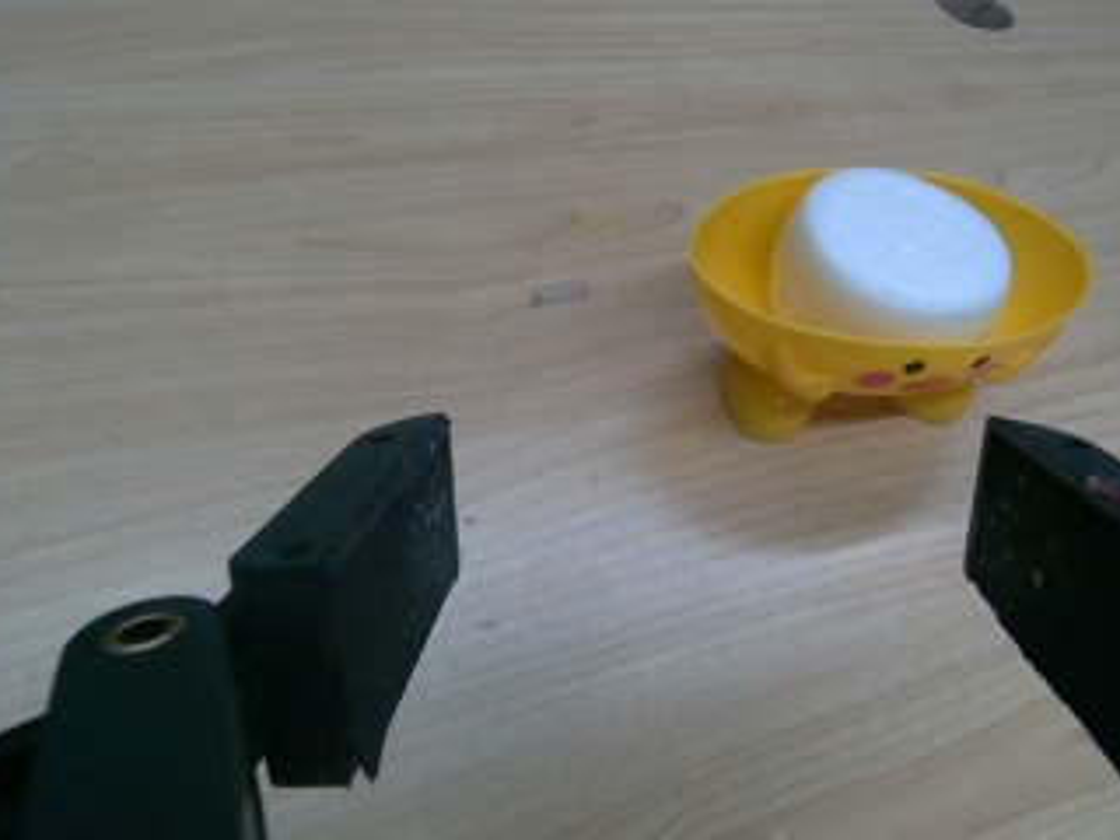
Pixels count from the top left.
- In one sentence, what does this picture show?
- An open black gripper is in front of a yellow cartoon-faced dish holding a white bar of what looks like soap on a pale wooden surface.
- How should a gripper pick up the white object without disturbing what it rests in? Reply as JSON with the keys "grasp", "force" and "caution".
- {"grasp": "come down from above and close on the exposed sides of the white bar", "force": "gentle but firm", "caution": "the smooth surface may be slippery, and the yellow dish could tip if its rim is bumped"}
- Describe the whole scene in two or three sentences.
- A yellow dish with little feet and a cartoon face stands on a light wood-grain surface, holding a smooth white bar that looks like soap. Two dark gripper jaws reach in from the lower left and right, open and empty. The rest of the surface is mostly bare, with a small greyish mark near the middle and a dark round spot at the top right.
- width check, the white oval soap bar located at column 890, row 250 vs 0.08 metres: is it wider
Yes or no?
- No
